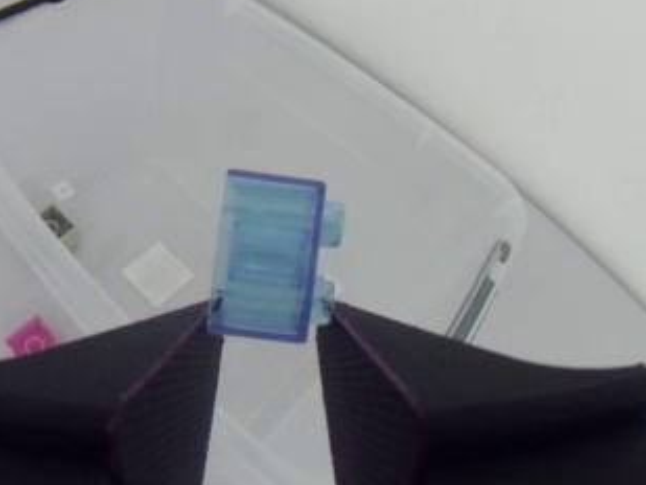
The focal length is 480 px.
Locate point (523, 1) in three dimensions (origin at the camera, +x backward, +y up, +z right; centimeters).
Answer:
(-39.9, 23.1, 20.6)

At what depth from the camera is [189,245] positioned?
35.9 cm

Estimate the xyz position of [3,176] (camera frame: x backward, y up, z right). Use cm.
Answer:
(-15.1, 2.2, -12.1)

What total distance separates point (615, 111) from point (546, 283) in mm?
190

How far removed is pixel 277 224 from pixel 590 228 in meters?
0.518

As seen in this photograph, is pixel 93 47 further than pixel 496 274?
Yes

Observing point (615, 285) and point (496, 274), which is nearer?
point (496, 274)

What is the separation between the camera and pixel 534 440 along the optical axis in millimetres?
43

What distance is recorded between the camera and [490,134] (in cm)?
51.6

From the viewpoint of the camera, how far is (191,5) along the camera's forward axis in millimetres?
273

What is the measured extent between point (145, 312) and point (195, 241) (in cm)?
7.2

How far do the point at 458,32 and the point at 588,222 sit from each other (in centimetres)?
26.5

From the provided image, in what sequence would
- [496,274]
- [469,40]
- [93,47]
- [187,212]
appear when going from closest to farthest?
[496,274], [93,47], [187,212], [469,40]

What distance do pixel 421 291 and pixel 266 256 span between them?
8.20 inches

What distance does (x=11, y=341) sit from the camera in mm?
254

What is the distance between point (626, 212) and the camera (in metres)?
0.459

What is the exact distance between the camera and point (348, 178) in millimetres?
284

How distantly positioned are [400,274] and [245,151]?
13.3cm

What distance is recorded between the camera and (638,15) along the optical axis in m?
0.335

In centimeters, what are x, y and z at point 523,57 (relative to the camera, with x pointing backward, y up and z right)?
(-43.6, 18.4, 21.3)

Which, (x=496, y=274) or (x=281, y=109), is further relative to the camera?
(x=281, y=109)

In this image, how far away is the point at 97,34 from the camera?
25.4 cm

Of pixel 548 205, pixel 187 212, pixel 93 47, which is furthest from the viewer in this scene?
pixel 548 205
